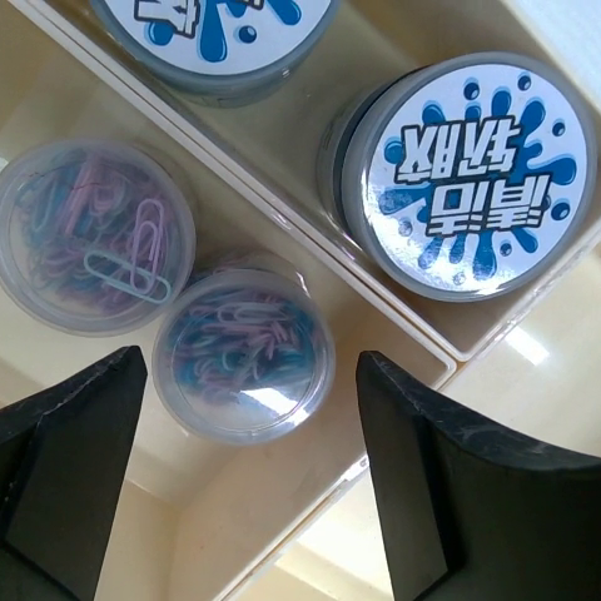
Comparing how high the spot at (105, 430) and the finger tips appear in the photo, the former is lower.
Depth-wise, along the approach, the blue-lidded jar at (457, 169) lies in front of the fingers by 2.6 cm.
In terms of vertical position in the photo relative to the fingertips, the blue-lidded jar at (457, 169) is further up.
